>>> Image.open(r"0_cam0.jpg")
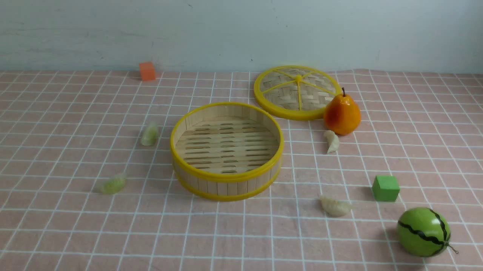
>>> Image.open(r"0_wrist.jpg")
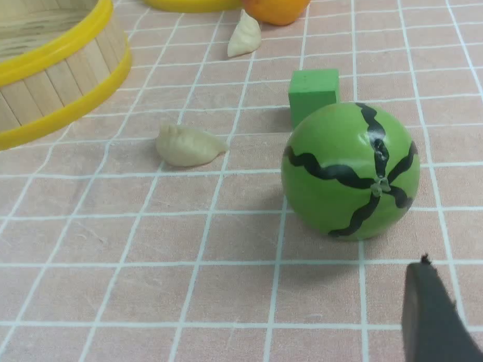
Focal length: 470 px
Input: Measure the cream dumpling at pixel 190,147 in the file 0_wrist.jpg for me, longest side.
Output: About 1.9 inches, I think.
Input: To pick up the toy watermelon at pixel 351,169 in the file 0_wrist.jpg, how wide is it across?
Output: Just about 2.9 inches.
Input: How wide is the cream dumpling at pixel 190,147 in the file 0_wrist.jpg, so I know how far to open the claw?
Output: Something like 1.2 inches.
